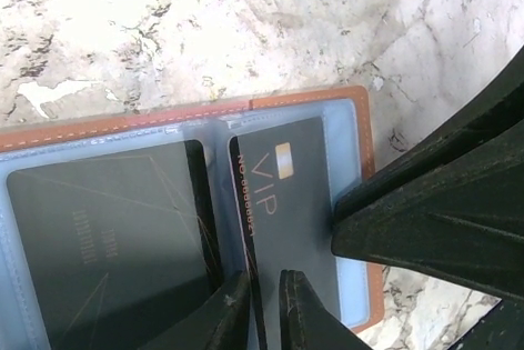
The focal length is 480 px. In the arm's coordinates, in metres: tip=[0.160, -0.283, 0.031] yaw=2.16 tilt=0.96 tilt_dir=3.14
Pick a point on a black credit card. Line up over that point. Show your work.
Black credit card: pixel (279, 153)
Going straight down, the gripper lands at: (225, 267)
Error right in the picture ~ 0.015 m
Error up in the picture ~ 0.039 m
Picture right, in the arm's axes = (cos(yaw), sin(yaw)) = (cos(2.16), sin(2.16)) = (-0.556, 0.831)
Picture up, in the arm's axes = (-sin(yaw), cos(yaw)) = (-0.831, -0.556)
Move = error right * picture right + error up * picture up = 0.015 * (-0.556, 0.831) + 0.039 * (-0.831, -0.556) = (-0.041, -0.009) m
New position = tip + move = (0.160, -0.283) + (-0.041, -0.009) = (0.119, -0.292) m
Length of the move = sqrt((-0.041)**2 + (-0.009)**2) = 0.042 m
Lined up already (within 0.02 m)? 0.042 >= 0.02, so no
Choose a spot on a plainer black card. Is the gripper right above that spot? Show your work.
Plainer black card: pixel (112, 211)
Going straight down, the gripper lands at: (225, 267)
Error right in the picture ~ -0.041 m
Error up in the picture ~ 0.024 m
Picture right, in the arm's axes = (cos(yaw), sin(yaw)) = (cos(2.16), sin(2.16)) = (-0.556, 0.831)
Picture up, in the arm's axes = (-sin(yaw), cos(yaw)) = (-0.831, -0.556)
Move = error right * picture right + error up * picture up = -0.041 * (-0.556, 0.831) + 0.024 * (-0.831, -0.556) = (0.003, -0.047) m
New position = tip + move = (0.160, -0.283) + (0.003, -0.047) = (0.163, -0.330) m
Length of the move = sqrt(0.003**2 + (-0.047)**2) = 0.047 m
Lined up (within 0.02 m)? 0.047 >= 0.02, so no
